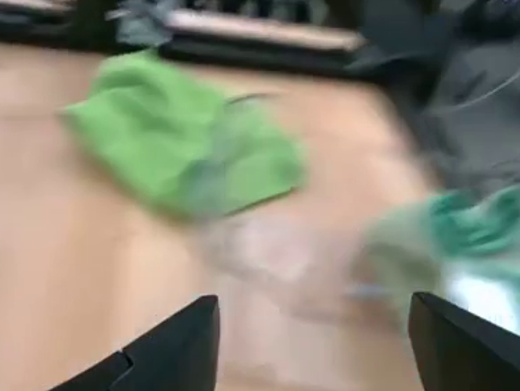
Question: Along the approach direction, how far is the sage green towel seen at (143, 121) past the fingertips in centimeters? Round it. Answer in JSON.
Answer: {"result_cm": 32}

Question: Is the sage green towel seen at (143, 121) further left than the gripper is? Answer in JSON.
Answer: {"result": true}

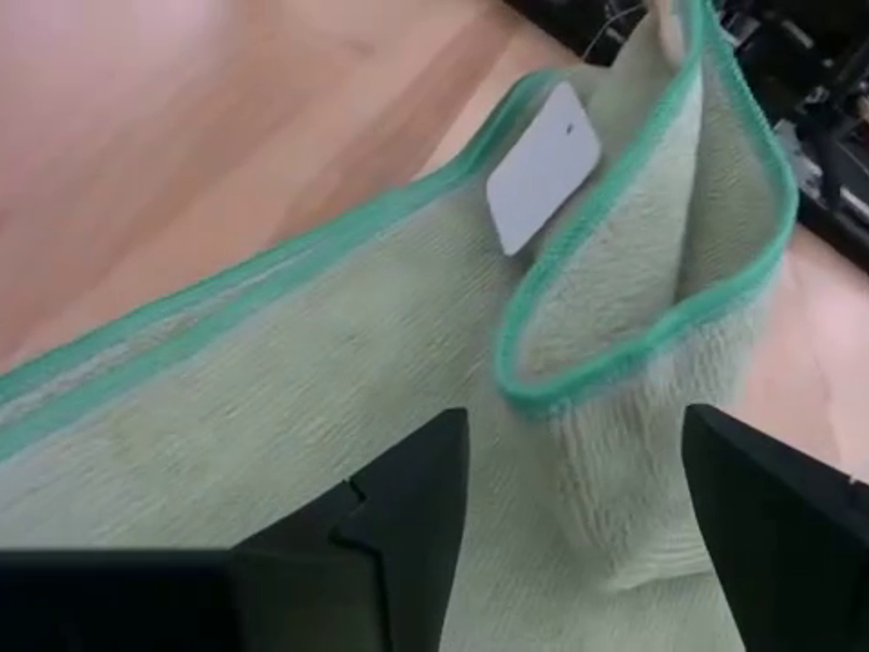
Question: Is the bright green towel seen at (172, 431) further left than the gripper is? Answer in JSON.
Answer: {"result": true}

